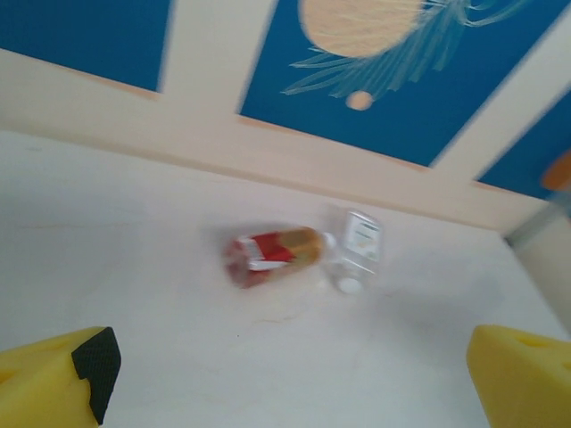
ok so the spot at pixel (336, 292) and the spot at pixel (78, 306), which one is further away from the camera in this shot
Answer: The spot at pixel (336, 292)
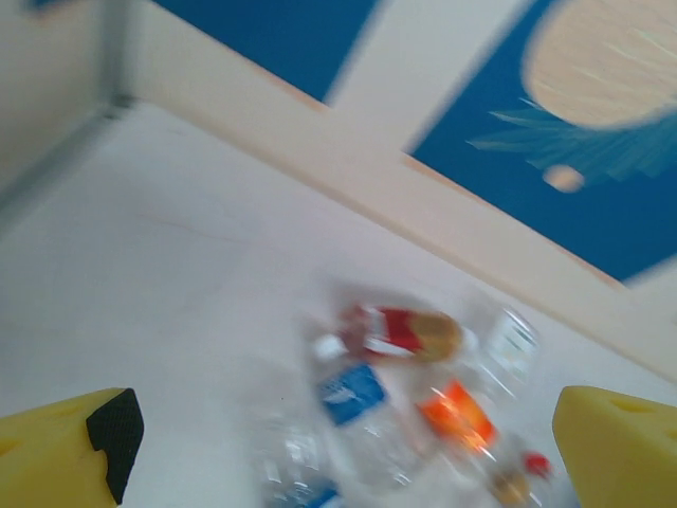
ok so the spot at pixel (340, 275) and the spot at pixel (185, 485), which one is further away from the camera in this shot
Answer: The spot at pixel (340, 275)
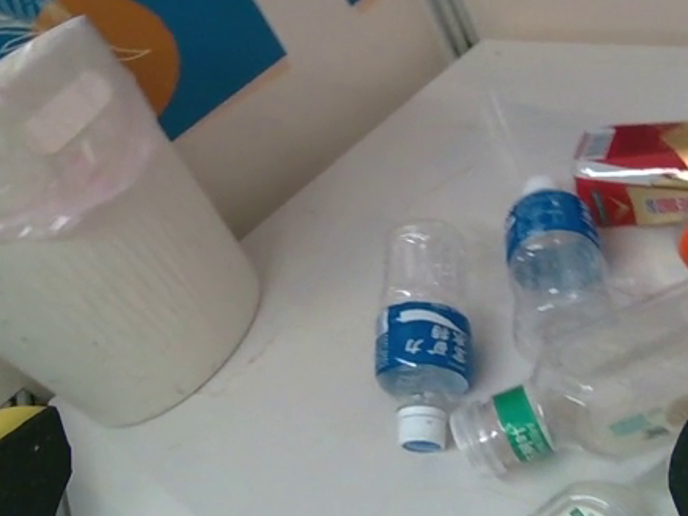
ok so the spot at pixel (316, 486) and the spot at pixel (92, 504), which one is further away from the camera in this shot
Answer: The spot at pixel (92, 504)
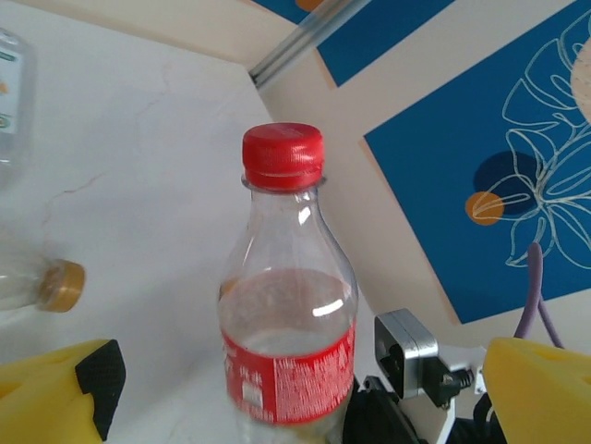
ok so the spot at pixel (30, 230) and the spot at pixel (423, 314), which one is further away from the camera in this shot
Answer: The spot at pixel (423, 314)
